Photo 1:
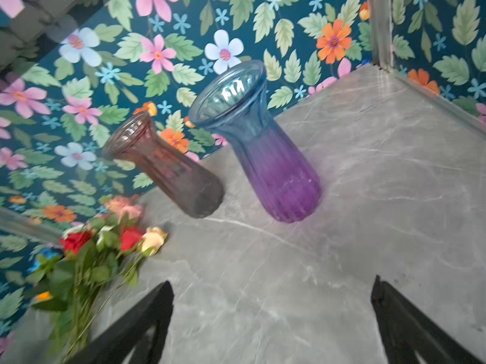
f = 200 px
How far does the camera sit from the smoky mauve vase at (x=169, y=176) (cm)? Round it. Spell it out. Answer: Forty centimetres.
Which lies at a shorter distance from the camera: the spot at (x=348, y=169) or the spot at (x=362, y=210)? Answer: The spot at (x=362, y=210).
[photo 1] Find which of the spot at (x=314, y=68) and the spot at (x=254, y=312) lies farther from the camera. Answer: The spot at (x=314, y=68).
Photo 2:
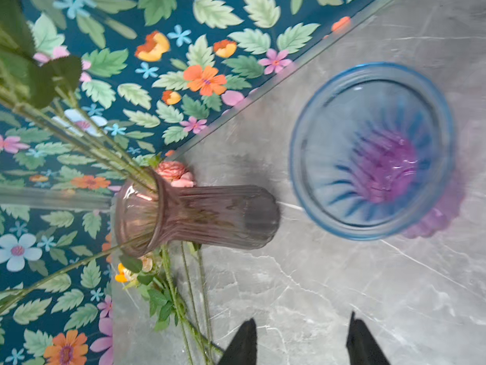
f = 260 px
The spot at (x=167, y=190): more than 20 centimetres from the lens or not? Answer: Yep.
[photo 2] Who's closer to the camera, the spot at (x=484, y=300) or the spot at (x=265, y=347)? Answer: The spot at (x=484, y=300).
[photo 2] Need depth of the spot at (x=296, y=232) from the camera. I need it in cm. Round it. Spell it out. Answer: Forty-two centimetres.
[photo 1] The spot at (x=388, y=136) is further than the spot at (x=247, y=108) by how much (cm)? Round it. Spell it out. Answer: Fourteen centimetres.
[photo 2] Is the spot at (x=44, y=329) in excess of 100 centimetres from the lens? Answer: Nope.
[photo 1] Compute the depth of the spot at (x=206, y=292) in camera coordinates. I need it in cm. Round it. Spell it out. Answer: Thirty-six centimetres.
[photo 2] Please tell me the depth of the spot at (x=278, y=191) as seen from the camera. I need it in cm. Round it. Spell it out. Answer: Forty-six centimetres.
